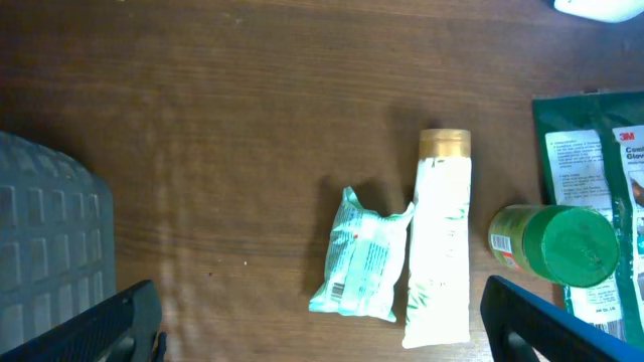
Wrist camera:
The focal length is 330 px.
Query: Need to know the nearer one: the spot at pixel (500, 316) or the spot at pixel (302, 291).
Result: The spot at pixel (500, 316)
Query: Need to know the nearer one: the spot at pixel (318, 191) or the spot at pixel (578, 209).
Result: The spot at pixel (578, 209)
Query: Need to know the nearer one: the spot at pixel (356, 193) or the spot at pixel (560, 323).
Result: The spot at pixel (560, 323)
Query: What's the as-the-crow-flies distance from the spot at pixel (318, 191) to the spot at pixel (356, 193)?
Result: Around 1.6 inches
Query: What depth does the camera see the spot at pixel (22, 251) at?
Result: Around 7.6 inches
